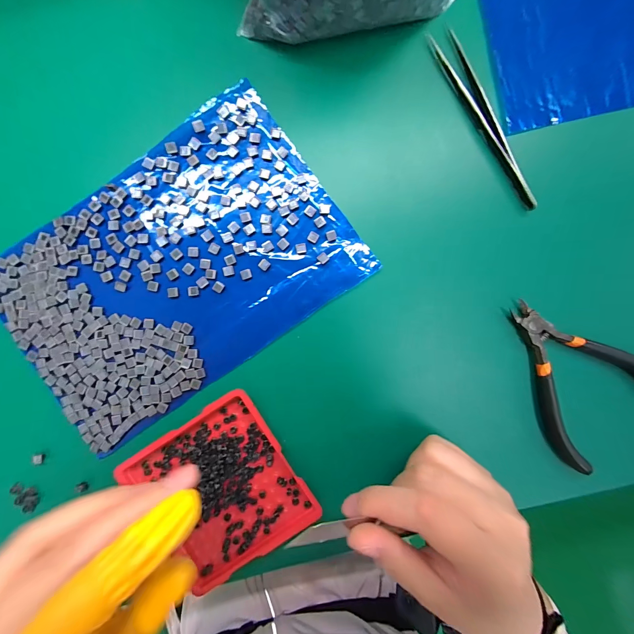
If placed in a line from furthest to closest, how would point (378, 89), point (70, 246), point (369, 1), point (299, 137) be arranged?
point (299, 137) > point (378, 89) > point (70, 246) > point (369, 1)

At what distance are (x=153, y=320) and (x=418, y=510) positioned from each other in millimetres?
187

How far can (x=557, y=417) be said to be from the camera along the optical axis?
0.613ft

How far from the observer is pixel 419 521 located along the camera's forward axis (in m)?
0.128

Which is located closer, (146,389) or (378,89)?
(146,389)

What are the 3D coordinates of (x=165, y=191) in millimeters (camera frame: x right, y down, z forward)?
(-100, -83, 191)

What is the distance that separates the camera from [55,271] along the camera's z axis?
19.0cm

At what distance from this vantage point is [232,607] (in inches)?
11.62

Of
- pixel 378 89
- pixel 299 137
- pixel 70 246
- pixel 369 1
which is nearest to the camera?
pixel 369 1

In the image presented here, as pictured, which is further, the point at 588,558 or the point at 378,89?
the point at 588,558

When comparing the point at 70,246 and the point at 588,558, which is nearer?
the point at 70,246

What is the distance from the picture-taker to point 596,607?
10.77 inches

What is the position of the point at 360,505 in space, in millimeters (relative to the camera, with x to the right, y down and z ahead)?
(22, 95, 145)

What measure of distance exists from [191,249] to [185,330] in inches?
2.15

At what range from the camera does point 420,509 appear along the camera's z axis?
12.9cm

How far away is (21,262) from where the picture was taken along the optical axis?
190mm

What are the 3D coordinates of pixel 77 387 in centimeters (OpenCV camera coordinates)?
(-15.9, 4.7, 19.1)

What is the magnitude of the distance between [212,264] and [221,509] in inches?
6.44

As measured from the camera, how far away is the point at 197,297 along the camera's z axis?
19.3cm

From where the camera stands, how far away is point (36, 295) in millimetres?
190

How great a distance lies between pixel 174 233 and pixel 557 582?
1.610 feet

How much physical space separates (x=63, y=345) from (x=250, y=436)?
138 mm

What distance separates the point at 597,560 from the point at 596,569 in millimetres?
11
